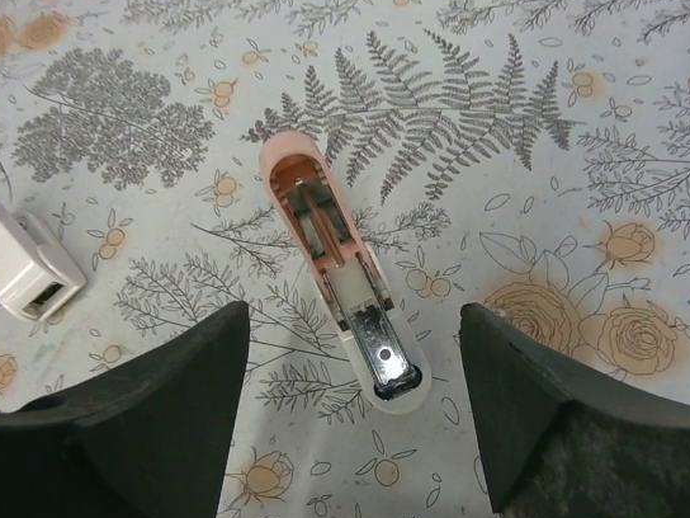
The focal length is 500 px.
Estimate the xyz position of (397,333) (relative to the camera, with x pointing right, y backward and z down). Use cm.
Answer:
(2.2, -20.3, 3.0)

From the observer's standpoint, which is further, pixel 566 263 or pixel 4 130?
pixel 4 130

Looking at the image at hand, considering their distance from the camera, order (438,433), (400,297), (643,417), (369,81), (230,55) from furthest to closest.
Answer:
(230,55) > (369,81) > (400,297) > (438,433) > (643,417)

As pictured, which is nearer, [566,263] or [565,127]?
[566,263]

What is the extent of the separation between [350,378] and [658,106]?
0.18m

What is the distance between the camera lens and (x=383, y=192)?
0.23m

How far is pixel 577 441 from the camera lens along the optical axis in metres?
0.07

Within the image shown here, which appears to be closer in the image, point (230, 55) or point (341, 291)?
point (341, 291)

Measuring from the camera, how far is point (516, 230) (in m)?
0.21

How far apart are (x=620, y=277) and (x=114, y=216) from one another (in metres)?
0.23

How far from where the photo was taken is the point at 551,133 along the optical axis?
22.3 centimetres

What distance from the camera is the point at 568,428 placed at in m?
0.07

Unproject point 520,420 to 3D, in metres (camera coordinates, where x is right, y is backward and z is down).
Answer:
(0.034, -0.095, 0.031)

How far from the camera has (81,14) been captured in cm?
31.0

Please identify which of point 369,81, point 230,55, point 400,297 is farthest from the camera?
point 230,55

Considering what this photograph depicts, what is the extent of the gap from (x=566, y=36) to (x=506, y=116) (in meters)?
0.06

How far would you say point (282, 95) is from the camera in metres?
0.26

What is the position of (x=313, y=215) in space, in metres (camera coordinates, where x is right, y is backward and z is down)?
(-0.011, -0.179, -0.016)

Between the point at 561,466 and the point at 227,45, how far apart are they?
10.72 inches

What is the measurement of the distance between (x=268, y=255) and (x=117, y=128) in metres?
0.12

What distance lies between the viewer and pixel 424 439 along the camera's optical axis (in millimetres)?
189

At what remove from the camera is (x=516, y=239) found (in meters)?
0.21
